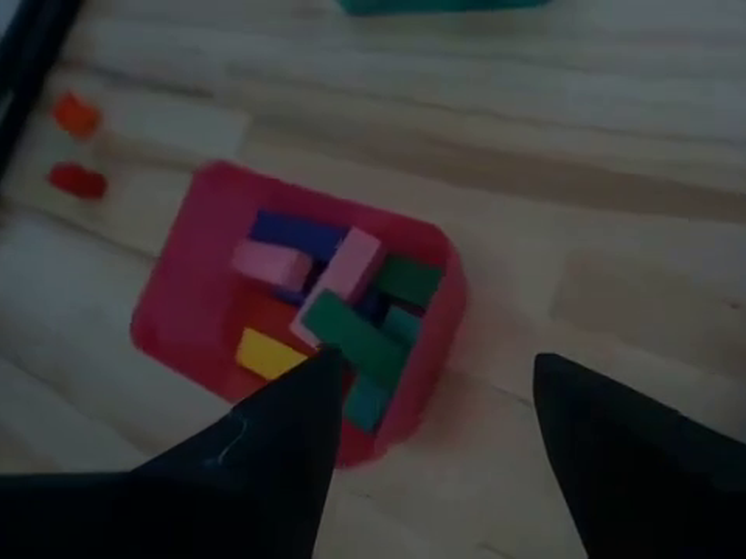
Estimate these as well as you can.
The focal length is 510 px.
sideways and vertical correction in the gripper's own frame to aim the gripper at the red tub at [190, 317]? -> Aligning the claw with the red tub at [190, 317] in gripper coordinates takes 15.1 cm left and 8.6 cm down.
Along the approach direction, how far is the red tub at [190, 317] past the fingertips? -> Approximately 21.4 cm.
